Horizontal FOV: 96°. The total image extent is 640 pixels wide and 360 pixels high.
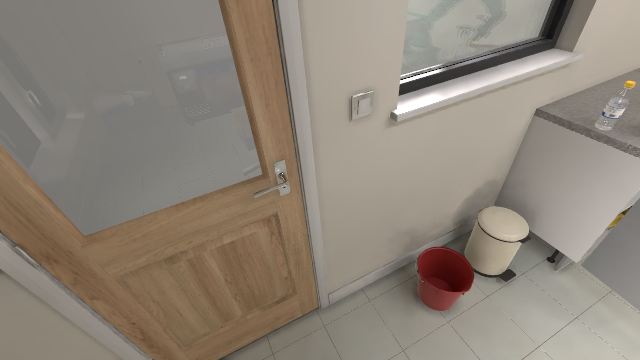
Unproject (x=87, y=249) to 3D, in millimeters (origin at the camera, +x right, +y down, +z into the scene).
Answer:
(-674, 201, 844)

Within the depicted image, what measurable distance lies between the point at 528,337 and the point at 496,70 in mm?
1337

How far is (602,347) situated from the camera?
1.431 m

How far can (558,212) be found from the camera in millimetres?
1617

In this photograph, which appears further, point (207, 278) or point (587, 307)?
point (587, 307)

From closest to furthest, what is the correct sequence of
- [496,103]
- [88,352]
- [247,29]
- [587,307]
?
[247,29] → [88,352] → [496,103] → [587,307]

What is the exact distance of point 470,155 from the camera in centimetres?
150.5

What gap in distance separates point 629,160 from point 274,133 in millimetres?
1530

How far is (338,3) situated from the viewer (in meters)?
0.775

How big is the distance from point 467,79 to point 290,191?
89.7 centimetres

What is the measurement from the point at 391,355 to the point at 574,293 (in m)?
1.117

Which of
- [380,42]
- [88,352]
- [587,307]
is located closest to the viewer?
[380,42]

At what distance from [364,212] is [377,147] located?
34.9 centimetres

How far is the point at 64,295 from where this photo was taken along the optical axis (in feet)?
2.881

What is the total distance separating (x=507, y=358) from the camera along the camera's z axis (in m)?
1.423

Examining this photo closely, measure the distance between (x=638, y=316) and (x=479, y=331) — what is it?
838 mm

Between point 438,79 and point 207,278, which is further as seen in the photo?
point 438,79

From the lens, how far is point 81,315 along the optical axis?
0.944 m

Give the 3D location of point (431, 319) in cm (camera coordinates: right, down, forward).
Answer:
(60.9, 76.2, 159.0)

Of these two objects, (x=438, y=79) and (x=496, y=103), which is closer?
(x=438, y=79)

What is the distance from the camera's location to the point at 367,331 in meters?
1.566

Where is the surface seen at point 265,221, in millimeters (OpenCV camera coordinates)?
(-210, 160, 1119)

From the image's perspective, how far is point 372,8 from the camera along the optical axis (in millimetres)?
826
